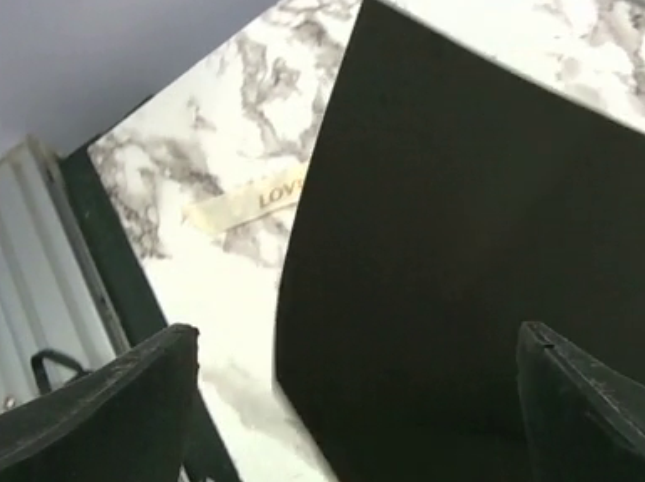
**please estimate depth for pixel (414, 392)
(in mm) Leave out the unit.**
335

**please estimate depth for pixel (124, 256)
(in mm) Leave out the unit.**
442

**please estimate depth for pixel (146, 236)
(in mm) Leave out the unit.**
438

